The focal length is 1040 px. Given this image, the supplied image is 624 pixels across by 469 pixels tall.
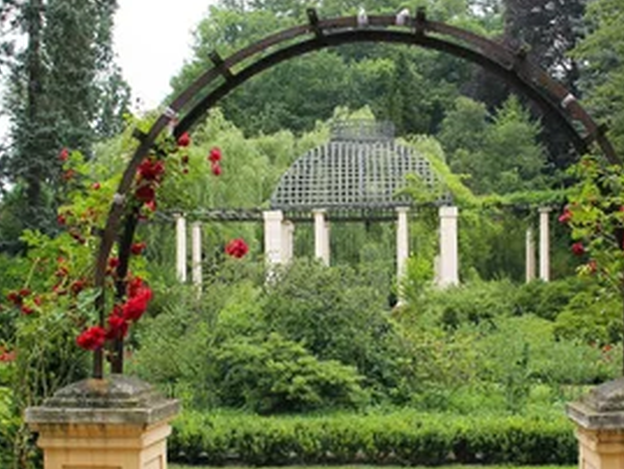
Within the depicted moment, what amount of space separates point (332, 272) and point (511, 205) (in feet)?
51.1

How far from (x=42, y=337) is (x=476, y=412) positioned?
25.8 ft

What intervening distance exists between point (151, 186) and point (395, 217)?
2210 cm

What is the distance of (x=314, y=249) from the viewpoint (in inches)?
1097

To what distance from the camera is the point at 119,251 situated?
6212 millimetres

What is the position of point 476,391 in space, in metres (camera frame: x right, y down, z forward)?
(2.30, 2.19, 14.29)

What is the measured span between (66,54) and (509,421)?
23.9 meters

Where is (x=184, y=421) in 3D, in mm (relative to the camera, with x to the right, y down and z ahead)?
(-1514, 2223, 12303)

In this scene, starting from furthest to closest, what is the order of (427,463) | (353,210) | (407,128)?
(407,128)
(353,210)
(427,463)

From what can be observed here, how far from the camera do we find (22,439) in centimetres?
614

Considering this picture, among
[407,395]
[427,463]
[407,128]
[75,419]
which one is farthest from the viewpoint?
[407,128]

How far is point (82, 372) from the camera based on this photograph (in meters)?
7.10

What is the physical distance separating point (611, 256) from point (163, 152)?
8.57 feet

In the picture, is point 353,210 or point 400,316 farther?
point 353,210

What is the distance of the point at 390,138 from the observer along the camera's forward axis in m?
30.4

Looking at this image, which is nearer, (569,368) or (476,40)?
(476,40)

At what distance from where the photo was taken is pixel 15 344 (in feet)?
21.8

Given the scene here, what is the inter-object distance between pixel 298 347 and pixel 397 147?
662 inches

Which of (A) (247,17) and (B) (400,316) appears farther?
(A) (247,17)

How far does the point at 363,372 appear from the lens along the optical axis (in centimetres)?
1425

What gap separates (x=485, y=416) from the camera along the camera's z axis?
12.3 meters

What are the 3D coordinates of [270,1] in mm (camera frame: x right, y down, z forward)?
(-2318, -13132, 59812)

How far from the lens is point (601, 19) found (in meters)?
29.4
